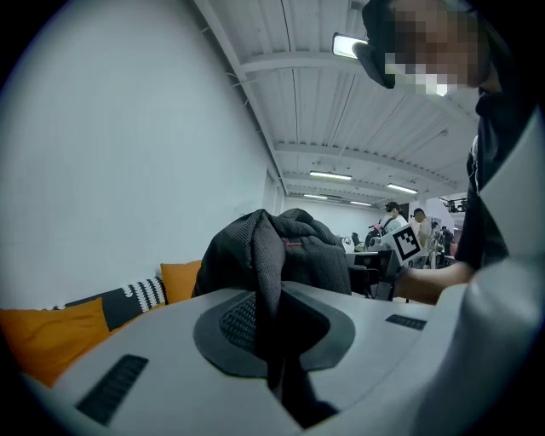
Is the surface at [238, 141] or is the surface at [157, 186] the farther one from the camera? -> The surface at [238, 141].
Is the surface at [213, 233] or is the surface at [344, 223] the farther one from the camera? -> The surface at [344, 223].
Is the surface at [165, 232] or is the surface at [332, 119] the farther one from the camera? -> The surface at [332, 119].
